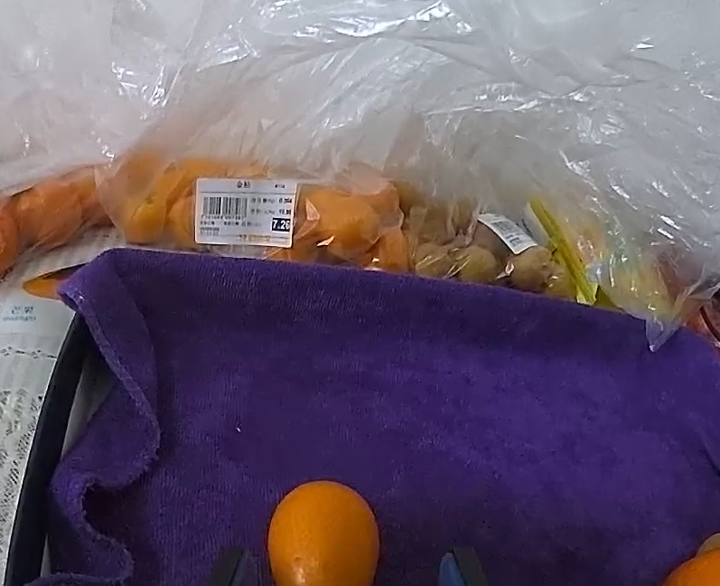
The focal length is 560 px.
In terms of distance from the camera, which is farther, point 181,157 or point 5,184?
point 181,157

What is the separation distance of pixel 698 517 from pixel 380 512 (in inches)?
6.40

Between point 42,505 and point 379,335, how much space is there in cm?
16.8

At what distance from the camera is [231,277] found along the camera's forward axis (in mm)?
232

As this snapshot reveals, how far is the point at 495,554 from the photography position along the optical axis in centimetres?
17.4

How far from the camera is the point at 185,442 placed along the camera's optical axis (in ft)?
0.60

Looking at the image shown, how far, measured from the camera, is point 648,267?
0.26 meters

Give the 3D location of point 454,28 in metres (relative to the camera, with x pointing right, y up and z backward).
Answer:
(0.026, 0.075, -0.141)

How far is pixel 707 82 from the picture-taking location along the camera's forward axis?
171 millimetres

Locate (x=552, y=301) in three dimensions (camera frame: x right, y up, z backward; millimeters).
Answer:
(100, -2, -279)

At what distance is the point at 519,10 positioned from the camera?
0.464 feet

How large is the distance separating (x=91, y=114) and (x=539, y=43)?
146 mm

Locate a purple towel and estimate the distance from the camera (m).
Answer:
(448, 408), 0.235 m

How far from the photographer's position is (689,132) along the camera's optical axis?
18.3cm

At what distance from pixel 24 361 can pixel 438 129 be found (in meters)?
0.22

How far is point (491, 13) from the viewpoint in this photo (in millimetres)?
140

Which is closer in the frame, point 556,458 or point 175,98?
point 175,98

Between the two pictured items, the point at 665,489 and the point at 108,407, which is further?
the point at 665,489
